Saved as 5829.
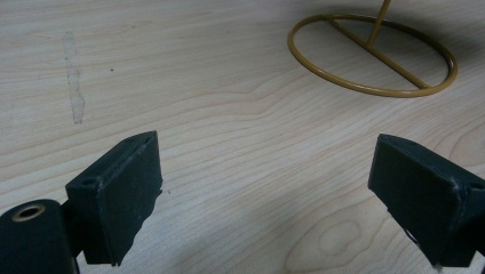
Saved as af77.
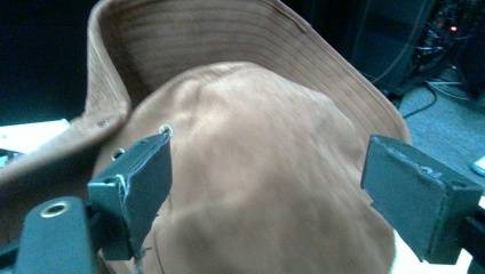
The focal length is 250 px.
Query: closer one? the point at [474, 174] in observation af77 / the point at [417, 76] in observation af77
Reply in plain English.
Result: The point at [474, 174] in observation af77, by the look of it.
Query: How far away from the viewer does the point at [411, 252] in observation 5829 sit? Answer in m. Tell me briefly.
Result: 0.119 metres, roughly.
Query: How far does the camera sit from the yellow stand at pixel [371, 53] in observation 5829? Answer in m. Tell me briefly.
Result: Roughly 0.256 metres from the viewpoint.
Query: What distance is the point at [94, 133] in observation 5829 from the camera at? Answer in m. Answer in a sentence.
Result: It's about 0.166 metres away.
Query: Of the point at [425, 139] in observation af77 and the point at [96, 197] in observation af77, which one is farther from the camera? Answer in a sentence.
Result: That would be the point at [425, 139] in observation af77.
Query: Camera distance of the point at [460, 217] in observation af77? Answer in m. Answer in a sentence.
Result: It's about 0.064 metres away.
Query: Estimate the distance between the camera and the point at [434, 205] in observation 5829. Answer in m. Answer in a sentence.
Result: It's roughly 0.068 metres from the lens.
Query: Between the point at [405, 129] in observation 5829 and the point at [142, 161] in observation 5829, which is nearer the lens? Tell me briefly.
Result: The point at [142, 161] in observation 5829.
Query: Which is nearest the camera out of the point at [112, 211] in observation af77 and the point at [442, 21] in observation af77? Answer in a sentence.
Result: The nearer one is the point at [112, 211] in observation af77.
